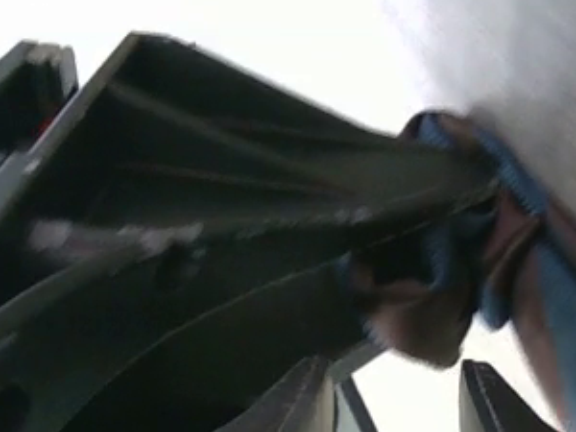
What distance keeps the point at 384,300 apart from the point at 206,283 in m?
0.04

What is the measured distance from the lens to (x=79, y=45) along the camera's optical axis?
717 mm

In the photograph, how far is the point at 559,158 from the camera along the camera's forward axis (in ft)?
0.47

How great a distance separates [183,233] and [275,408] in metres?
0.03

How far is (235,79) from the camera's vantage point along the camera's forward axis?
0.537ft

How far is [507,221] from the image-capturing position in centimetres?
15.6

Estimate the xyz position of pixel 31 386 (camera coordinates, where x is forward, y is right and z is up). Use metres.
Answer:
(0.097, -0.031, -0.021)

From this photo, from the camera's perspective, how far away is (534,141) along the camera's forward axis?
0.15 meters

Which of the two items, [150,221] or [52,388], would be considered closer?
[52,388]

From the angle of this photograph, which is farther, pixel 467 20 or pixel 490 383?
pixel 467 20

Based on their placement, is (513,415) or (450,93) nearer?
(513,415)

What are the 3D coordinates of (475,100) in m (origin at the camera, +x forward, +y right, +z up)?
(0.174, 0.044, 0.027)

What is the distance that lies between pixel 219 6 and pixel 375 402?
0.28 m

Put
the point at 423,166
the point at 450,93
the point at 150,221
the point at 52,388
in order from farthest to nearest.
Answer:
1. the point at 450,93
2. the point at 423,166
3. the point at 150,221
4. the point at 52,388

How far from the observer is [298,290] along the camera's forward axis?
166 mm

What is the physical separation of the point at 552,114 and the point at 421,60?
6.3cm

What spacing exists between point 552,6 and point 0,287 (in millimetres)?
102

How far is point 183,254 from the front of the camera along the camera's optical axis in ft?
0.38

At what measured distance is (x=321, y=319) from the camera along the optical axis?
0.16 m

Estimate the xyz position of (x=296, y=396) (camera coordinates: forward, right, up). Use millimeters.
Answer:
(117, 1, -28)

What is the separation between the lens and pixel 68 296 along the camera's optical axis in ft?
0.33

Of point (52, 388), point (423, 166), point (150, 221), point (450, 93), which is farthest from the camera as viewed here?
point (450, 93)

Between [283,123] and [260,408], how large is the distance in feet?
0.24
